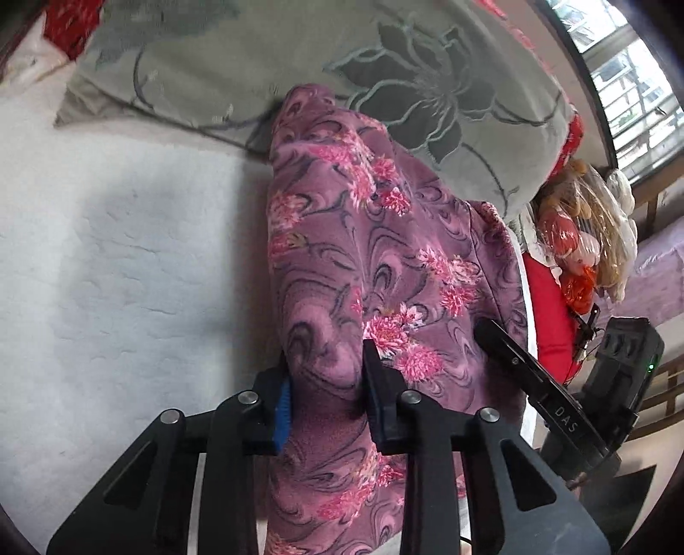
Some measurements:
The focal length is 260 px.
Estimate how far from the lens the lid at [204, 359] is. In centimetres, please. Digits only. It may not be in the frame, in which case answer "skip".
skip
